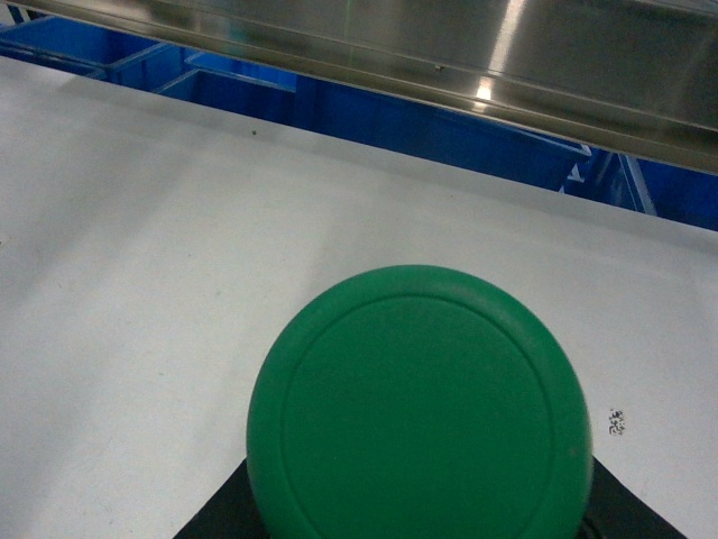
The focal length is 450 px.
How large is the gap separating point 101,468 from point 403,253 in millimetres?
253

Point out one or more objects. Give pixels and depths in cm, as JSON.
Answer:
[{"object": "green button", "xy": [421, 410], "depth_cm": 6.4}]

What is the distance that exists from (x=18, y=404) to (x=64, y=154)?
24.6cm

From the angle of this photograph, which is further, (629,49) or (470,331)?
(629,49)

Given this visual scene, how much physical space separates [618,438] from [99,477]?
0.318 meters

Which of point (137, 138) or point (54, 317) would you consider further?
point (137, 138)

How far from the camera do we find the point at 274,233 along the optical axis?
14.65 inches

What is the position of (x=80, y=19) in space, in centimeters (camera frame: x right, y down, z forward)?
(-25.5, -22.9, 38.9)

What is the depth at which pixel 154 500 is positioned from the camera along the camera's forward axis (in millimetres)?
238

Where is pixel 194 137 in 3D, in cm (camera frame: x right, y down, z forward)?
(-17.3, -14.0, 43.8)

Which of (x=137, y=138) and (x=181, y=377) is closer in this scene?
(x=181, y=377)

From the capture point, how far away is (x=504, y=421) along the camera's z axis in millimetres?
64

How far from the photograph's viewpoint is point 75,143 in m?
0.414

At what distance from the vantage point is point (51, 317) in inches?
11.77

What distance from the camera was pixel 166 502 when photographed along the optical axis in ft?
0.781

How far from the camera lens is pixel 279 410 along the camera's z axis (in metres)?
0.065

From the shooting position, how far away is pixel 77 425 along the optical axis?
25.8 centimetres

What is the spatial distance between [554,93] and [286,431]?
0.370 metres
